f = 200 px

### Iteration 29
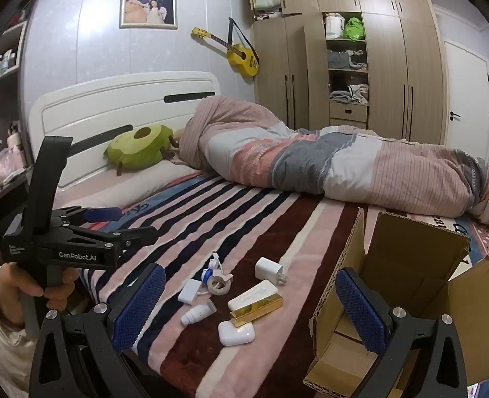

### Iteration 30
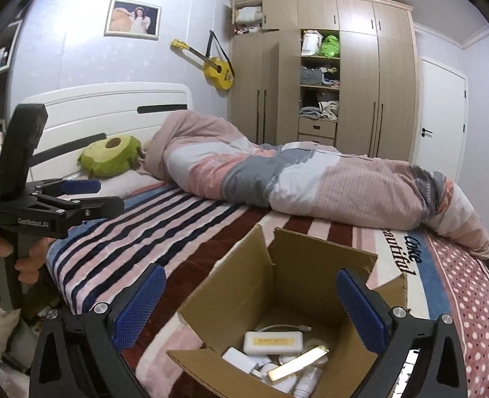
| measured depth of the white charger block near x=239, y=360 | 8 inches |
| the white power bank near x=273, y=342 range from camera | 9 inches |
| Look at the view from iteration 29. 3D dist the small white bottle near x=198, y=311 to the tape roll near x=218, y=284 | 3 inches |
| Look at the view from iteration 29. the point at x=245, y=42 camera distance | 70 inches |
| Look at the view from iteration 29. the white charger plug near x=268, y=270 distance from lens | 13 inches |
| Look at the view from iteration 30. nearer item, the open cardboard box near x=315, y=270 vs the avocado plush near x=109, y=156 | the open cardboard box |
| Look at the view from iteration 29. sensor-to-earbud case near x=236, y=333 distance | 10 inches |
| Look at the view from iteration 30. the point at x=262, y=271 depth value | 10 inches |
